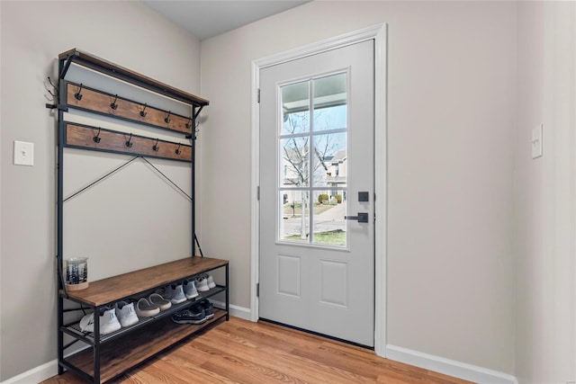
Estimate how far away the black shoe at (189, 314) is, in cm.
227.9
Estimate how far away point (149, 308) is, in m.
1.926
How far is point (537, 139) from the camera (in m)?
1.232
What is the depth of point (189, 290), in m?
2.221
